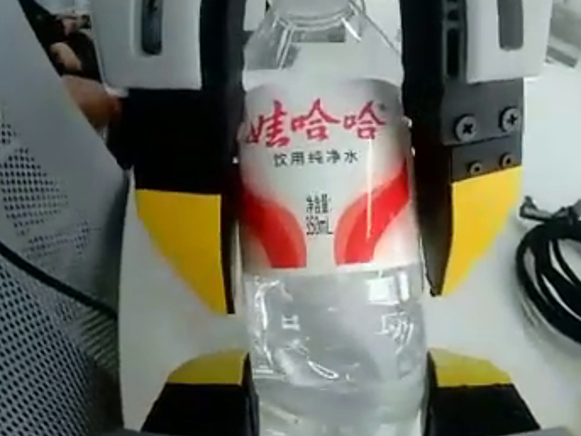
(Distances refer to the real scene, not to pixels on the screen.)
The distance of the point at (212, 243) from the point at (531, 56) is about eighty-four millimetres.
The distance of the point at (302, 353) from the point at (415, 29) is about eighty-four millimetres.
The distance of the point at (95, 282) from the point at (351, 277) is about one hundred forty-nine millimetres.
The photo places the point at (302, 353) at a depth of eighty-nine millimetres.
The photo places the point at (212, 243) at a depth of eighty-one millimetres.
